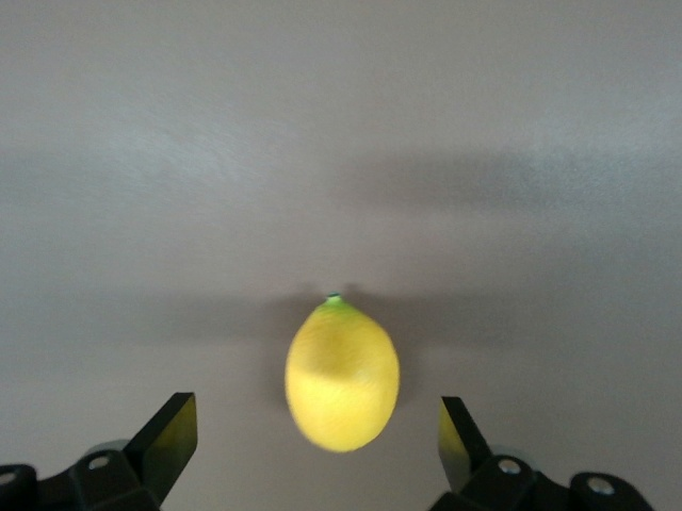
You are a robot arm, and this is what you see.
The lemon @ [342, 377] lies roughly 5.3 centimetres from the fingertips.
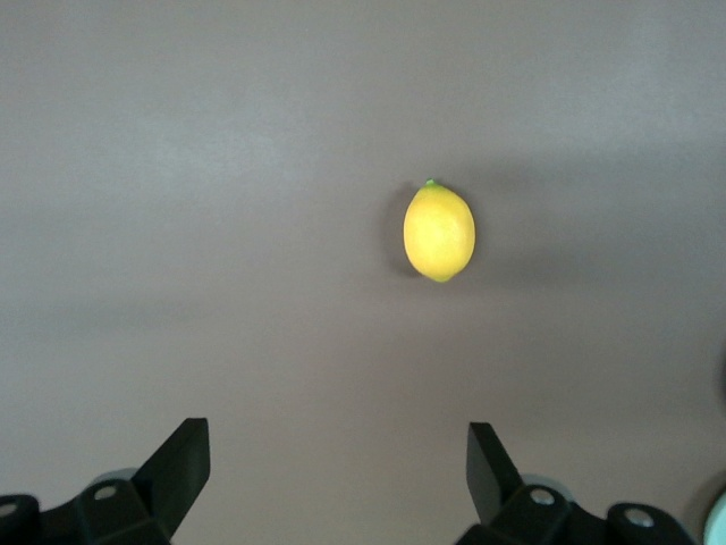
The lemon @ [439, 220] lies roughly 25.7 centimetres from the fingertips.
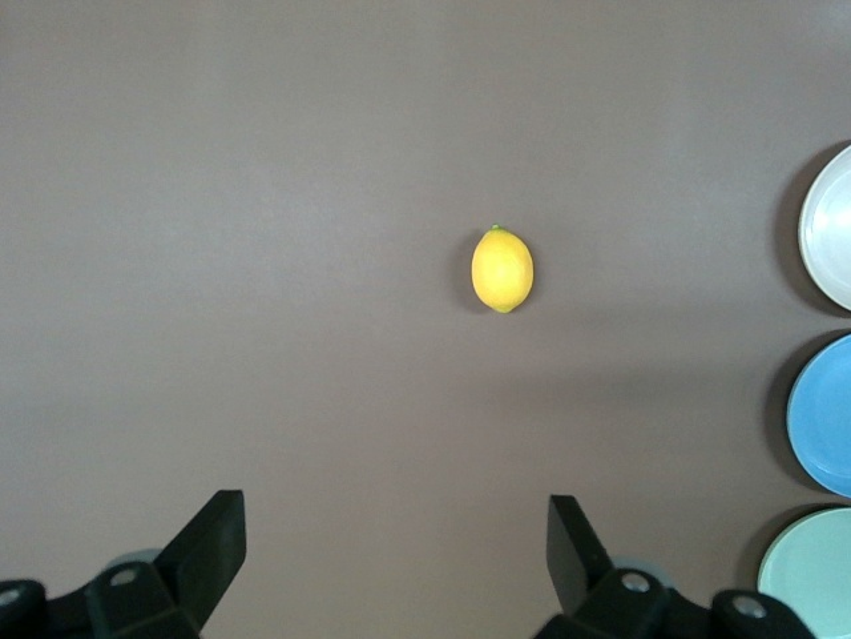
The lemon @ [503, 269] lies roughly 39.2 centimetres from the fingertips.
